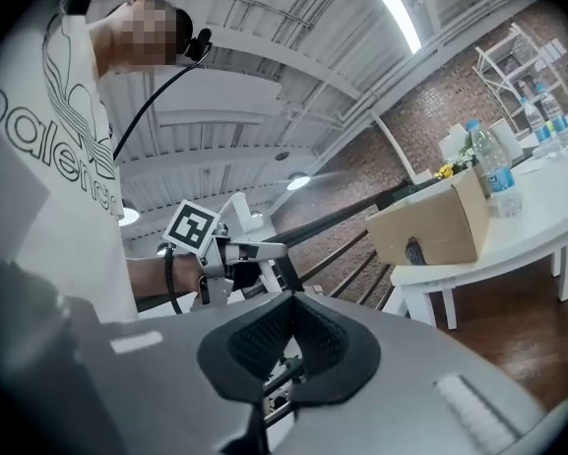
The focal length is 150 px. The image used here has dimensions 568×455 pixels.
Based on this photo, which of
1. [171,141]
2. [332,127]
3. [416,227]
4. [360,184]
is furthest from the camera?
[360,184]

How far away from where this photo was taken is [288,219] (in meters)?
5.30

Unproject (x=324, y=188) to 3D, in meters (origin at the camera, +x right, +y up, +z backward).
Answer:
(1.050, 1.019, -3.711)

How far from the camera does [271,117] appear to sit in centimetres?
209.2

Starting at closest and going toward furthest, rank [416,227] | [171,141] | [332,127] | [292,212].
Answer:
[416,227]
[171,141]
[332,127]
[292,212]

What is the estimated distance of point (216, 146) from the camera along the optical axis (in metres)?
2.24

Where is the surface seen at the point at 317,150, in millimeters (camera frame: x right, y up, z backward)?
(861, 2035, -3556)

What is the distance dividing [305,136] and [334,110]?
86.4cm

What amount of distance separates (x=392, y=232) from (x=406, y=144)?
9.652ft

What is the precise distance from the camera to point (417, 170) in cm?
191.9

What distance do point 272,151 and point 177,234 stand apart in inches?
120.36

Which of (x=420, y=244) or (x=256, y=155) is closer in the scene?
(x=420, y=244)

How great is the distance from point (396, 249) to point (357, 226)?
3243 mm

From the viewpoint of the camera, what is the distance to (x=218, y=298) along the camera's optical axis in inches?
7.81

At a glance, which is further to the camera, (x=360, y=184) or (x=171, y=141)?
(x=360, y=184)

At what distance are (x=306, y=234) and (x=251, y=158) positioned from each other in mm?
2347

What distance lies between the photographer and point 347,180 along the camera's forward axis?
3.13 m

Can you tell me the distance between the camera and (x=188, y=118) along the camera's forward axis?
127.9 cm

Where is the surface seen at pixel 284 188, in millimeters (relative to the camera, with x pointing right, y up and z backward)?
(25, 1307, -4885)

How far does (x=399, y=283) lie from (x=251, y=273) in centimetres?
30.4

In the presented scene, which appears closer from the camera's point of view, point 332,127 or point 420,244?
point 420,244

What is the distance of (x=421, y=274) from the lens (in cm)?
21.8

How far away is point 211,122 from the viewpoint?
1.45 meters
